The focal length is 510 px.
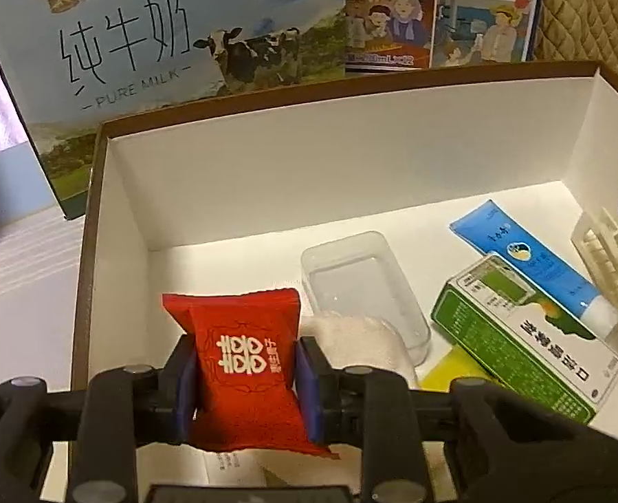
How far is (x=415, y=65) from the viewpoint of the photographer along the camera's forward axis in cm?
48.0

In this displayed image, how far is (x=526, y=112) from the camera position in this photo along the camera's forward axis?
322mm

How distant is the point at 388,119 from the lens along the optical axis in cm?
30.5

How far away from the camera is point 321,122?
0.973ft

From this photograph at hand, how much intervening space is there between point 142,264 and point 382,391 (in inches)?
9.87

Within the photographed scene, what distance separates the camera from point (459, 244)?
35.0 cm

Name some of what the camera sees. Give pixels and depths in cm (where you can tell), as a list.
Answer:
- red packet (247, 370): 13.1 cm
- open box (121, 197)

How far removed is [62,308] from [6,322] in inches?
1.77

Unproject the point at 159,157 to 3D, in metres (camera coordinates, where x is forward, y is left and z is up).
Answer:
(0.290, 0.088, 0.055)

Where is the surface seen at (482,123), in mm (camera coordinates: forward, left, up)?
(323, -117, 83)

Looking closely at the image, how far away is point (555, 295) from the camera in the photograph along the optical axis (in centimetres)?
29.9

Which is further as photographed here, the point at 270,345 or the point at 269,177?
the point at 269,177

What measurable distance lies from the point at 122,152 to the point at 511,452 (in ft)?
0.872

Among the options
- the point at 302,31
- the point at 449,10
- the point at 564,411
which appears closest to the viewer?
the point at 564,411

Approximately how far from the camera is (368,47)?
0.472 m

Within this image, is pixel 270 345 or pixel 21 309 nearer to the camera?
pixel 270 345

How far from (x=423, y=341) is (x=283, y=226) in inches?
4.96

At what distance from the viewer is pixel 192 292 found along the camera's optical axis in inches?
13.03
